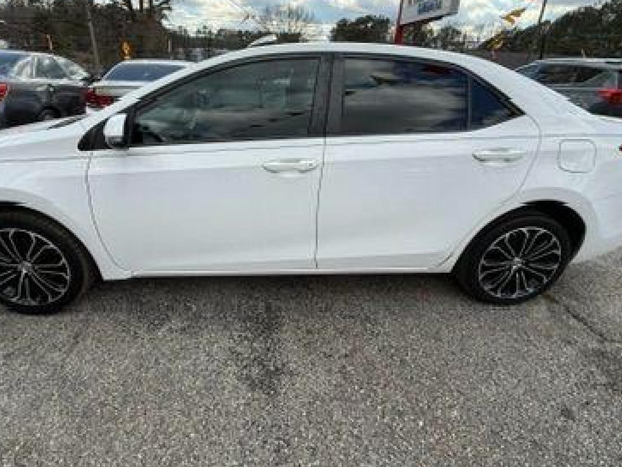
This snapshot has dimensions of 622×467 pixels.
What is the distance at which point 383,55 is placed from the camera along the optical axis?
2408 mm

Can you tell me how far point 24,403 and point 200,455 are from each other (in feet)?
2.93

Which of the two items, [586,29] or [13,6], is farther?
[586,29]

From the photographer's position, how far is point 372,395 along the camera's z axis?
2.10 meters

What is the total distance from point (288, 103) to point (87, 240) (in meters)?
1.38

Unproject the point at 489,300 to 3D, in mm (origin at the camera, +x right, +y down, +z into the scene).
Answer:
(1160, 433, 2883)

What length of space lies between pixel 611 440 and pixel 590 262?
2.03 m

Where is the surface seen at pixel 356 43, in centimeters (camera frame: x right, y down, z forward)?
(28, -121, 263)

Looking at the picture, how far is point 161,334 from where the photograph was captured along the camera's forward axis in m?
2.41

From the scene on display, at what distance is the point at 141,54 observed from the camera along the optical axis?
31.4 metres

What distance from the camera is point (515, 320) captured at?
2.77 metres

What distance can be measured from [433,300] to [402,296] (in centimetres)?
20

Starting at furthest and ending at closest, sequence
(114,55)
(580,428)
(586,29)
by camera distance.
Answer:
(586,29) → (114,55) → (580,428)

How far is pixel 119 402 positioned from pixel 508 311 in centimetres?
237

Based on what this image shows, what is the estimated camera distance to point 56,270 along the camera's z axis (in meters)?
2.40

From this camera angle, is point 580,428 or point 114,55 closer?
point 580,428

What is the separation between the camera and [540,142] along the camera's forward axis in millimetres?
2473

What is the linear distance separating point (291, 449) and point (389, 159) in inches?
58.1

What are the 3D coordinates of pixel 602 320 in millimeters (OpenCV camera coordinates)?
(1827, 537, 2837)

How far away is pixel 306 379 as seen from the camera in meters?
2.17

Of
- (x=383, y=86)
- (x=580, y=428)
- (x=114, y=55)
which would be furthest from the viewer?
(x=114, y=55)

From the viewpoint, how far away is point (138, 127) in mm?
2184

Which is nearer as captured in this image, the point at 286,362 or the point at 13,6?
the point at 286,362
